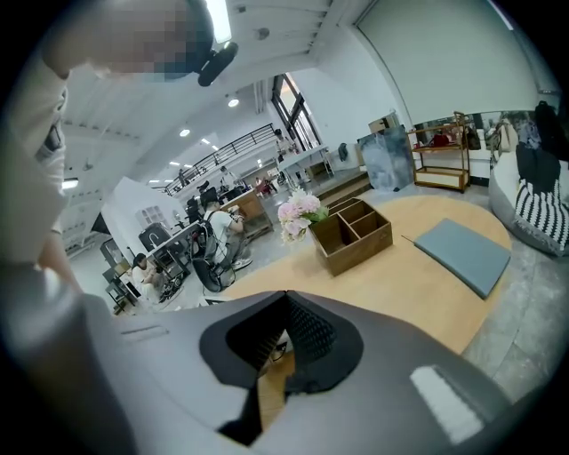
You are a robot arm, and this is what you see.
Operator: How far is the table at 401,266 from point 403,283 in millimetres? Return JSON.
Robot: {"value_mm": 47}
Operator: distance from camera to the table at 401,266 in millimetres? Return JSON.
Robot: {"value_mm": 242}
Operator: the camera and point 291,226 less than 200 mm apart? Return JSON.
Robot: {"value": false}
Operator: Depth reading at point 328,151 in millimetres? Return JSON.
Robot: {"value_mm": 3073}
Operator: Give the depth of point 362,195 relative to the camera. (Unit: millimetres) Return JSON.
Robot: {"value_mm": 1847}
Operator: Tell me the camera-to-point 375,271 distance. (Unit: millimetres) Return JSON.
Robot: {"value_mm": 271}
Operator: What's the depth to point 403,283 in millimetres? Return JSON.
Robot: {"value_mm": 210}
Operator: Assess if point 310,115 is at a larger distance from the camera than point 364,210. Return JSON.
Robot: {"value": true}
